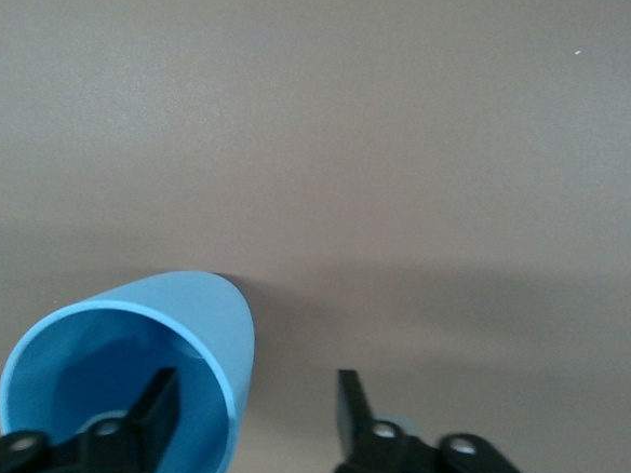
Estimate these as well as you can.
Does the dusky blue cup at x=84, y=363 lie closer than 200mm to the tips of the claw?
Yes
